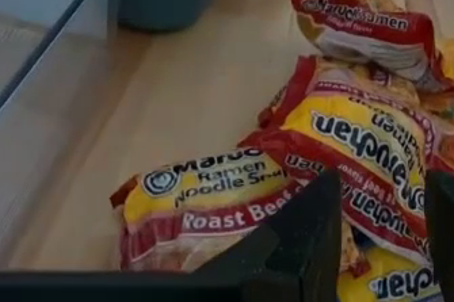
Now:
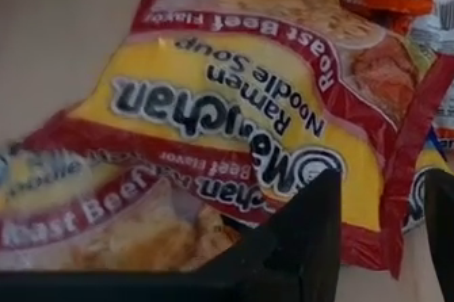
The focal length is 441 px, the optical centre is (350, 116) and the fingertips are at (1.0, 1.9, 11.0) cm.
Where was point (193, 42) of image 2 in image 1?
[359, 100]
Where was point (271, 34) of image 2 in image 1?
[399, 108]
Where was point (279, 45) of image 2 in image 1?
[407, 115]
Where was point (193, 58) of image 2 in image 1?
[361, 108]
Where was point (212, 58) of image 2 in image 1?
[373, 111]
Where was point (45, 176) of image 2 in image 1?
[214, 186]
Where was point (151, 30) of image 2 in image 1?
[325, 90]
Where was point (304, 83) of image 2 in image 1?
[421, 142]
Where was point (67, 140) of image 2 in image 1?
[276, 144]
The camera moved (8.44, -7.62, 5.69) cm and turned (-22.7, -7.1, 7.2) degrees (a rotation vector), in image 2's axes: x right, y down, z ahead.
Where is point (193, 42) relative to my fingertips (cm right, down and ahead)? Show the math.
In image 1: (359, 100)
Lens distortion: small
With the camera's turn undone = (359, 100) rotated by (22.7, 7.1, -7.2) degrees = (404, -93)
Shift in x = 404 − 193 = 211 px
Pixels from centre = 404 − 350 = 54 px
Depth = (focal length × move right − pixels from centre × move ahead) / shift = (441 × 8.44 − 54 × 5.69) / 211 = (3722.04 − 307.26) / 211 = 3414.78 / 211 = 16.2 cm
Right of the camera = (x − centre x) × depth / focal length = (193 − 350) × 16.2 / 441 = -5.8 cm
Down from the camera = (y − centre y) × depth / focal length = (42 − 116) × 16.2 / 441 = -2.7 cm
From the fingertips = (right, down, depth) − fingertips = (-5.8, -2.7, 16.2) − (1.0, 1.9, 11.0) = (-6.8, -4.6, 5.2) cm
If I closed now, would that point be between the fingertips? no
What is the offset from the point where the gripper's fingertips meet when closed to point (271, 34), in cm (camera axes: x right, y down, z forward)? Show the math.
In image 1: (399, 108)
Lens distortion: small
With the camera's turn undone = (399, 108) rotated by (22.7, 7.1, -7.2) degrees = (450, -91)
Shift in x = 450 − 271 = 179 px
Pixels from centre = 450 − 350 = 100 px
Depth = (focal length × move right − pixels from centre × move ahead) / shift = (441 × 8.44 − 100 × 5.69) / 179 = (3722.04 − 569) / 179 = 3153.04 / 179 = 17.6 cm
Right of the camera = (x − centre x) × depth / focal length = (271 − 350) × 17.6 / 441 = -3.2 cm
Down from the camera = (y − centre y) × depth / focal length = (34 − 116) × 17.6 / 441 = -3.3 cm
From the fingertips = (right, down, depth) − fingertips = (-3.2, -3.3, 17.6) − (1.0, 1.9, 11.0) = (-4.2, -5.2, 6.6) cm
If I closed now, would that point be between the fingertips? no
